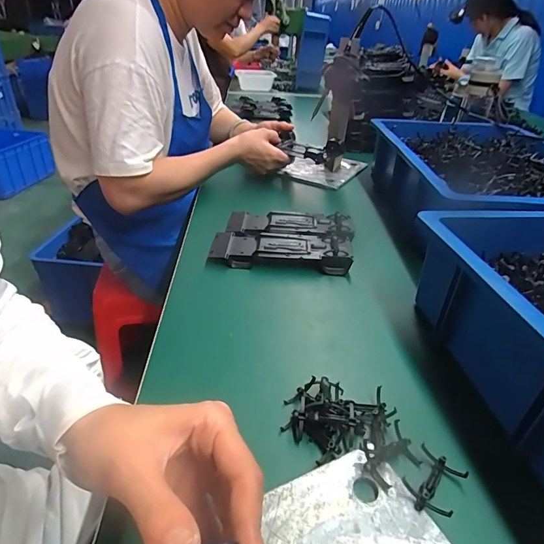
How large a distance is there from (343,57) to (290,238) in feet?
1.577

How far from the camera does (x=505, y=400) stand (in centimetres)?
31.4

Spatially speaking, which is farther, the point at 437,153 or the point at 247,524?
the point at 437,153

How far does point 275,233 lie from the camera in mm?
574

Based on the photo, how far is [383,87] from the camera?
0.999 m

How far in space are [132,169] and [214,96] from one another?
19.17 inches

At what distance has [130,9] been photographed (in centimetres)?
60.8

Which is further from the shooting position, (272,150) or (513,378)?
(272,150)

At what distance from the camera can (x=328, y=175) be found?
2.778 feet

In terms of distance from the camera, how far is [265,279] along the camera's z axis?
1.672ft

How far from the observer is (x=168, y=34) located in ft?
2.266

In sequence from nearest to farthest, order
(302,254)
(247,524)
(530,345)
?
1. (247,524)
2. (530,345)
3. (302,254)

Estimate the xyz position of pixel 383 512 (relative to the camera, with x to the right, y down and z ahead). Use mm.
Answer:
(76, 164, 257)

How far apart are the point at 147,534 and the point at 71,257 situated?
137.3 cm

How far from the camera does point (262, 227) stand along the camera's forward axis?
604 millimetres

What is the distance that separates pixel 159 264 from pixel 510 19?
255.1 cm

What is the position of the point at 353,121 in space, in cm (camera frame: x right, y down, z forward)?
(21.5, -39.8, 102.3)

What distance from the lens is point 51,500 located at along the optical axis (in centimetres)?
35.8

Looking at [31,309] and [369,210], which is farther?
[369,210]

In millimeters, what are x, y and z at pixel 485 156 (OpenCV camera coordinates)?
(398, -215, 724)

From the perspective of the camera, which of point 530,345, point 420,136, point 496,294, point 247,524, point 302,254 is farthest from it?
point 420,136

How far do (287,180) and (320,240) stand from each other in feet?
1.007

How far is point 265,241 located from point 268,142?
0.944 feet
